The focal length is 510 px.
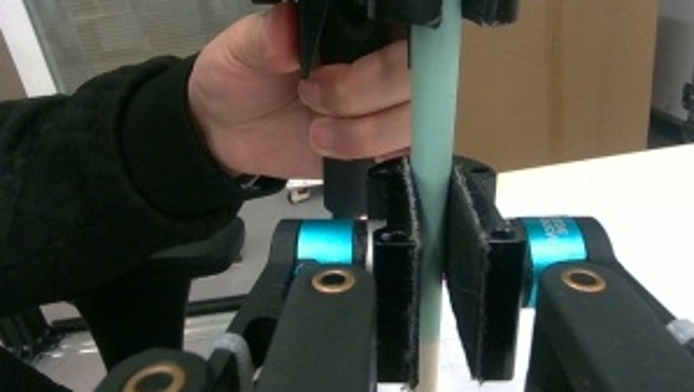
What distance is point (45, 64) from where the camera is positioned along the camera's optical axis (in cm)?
221.6

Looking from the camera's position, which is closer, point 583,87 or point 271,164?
point 271,164

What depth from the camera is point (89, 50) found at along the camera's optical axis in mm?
2247

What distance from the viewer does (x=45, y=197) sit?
309 millimetres

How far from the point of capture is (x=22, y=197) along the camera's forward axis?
313 millimetres

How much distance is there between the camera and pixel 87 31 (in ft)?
7.275

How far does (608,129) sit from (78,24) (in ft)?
7.278

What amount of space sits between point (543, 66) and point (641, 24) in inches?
14.34

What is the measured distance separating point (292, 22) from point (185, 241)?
0.187 metres

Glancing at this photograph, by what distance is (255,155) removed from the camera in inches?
10.28

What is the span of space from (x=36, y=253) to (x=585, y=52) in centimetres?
181.5

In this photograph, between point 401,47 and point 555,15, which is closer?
point 401,47

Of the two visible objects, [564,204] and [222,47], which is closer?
[222,47]

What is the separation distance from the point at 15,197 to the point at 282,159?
177 mm

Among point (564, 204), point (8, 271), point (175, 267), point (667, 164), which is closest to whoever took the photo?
point (8, 271)

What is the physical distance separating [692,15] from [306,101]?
2203mm

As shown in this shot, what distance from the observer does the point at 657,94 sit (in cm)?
209.9

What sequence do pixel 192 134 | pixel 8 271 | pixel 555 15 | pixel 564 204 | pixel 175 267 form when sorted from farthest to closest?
1. pixel 555 15
2. pixel 564 204
3. pixel 175 267
4. pixel 8 271
5. pixel 192 134

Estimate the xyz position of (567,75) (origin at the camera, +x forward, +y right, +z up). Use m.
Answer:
(1.746, 0.784, 0.428)

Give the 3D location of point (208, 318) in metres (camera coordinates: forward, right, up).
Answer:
(1.437, -0.382, -0.338)

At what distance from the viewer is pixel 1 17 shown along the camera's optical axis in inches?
83.36

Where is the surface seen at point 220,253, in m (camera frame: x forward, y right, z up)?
(0.420, -0.103, -0.046)

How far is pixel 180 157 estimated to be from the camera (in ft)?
0.897
